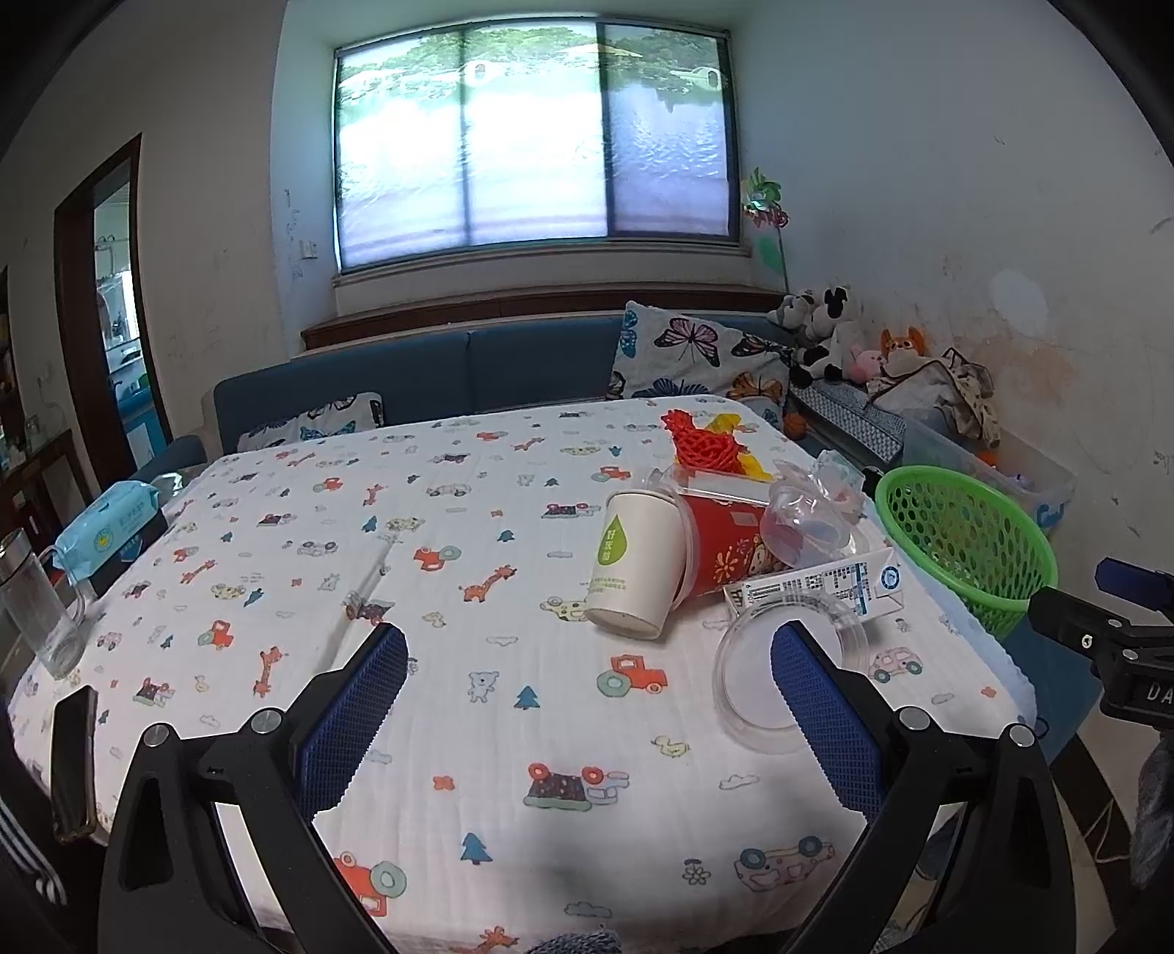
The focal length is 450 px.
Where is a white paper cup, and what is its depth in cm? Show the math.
Pixel: (637, 571)
Opposite edges: (597, 553), (682, 573)
Size in pixels = √((682 − 597)² + (573 − 553)²) = 87 px
Real size ≈ 5.7 cm
Distance from the camera = focal length × real size ÷ size in pixels = 450 × 5.7 ÷ 87 = 29.5 cm
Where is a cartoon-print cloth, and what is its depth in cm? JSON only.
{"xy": [540, 787], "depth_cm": 20.9}
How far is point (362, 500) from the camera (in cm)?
49.6
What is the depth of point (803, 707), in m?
0.090
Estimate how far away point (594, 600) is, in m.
0.281
